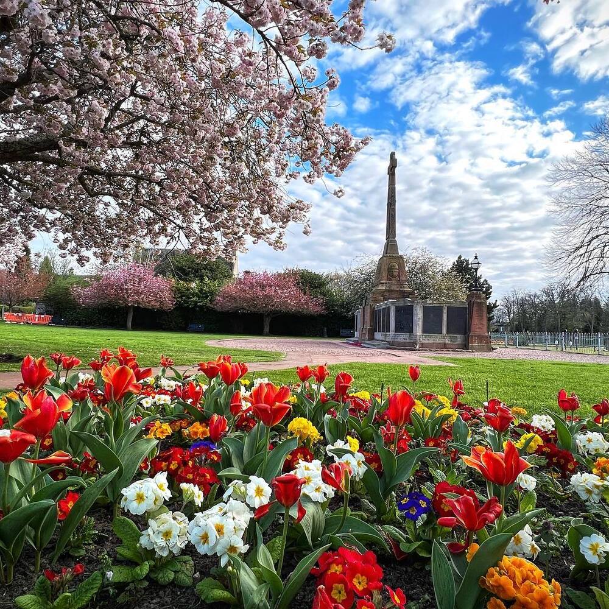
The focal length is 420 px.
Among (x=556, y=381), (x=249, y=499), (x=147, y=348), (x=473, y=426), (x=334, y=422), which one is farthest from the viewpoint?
(x=147, y=348)

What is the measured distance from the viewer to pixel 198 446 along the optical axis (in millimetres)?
1901

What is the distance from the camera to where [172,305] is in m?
33.2

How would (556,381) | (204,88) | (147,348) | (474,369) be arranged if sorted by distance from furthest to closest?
(147,348) > (474,369) > (556,381) > (204,88)

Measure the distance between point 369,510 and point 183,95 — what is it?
495cm

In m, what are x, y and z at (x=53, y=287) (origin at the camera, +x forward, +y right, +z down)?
(36.09, -21.43, -1.43)

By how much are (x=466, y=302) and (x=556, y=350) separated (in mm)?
12070

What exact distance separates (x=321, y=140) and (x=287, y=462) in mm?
4535

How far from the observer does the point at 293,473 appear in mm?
1304

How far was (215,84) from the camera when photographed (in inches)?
197

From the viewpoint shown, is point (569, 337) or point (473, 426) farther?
point (569, 337)

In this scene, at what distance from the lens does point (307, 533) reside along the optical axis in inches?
56.3

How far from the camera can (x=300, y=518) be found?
131 centimetres

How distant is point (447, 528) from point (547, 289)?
176 ft

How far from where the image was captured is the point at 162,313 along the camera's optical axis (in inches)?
1340

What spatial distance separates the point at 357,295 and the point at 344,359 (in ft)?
82.2

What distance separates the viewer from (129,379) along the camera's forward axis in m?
1.90

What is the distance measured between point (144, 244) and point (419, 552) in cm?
1067

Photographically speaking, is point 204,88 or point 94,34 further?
point 204,88

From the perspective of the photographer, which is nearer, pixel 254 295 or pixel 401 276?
pixel 401 276

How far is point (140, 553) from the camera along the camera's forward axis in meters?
1.41

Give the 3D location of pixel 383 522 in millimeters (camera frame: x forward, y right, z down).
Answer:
(1796, 337, 924)

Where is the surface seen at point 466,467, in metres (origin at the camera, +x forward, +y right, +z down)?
(2.34, 0.89, 0.90)
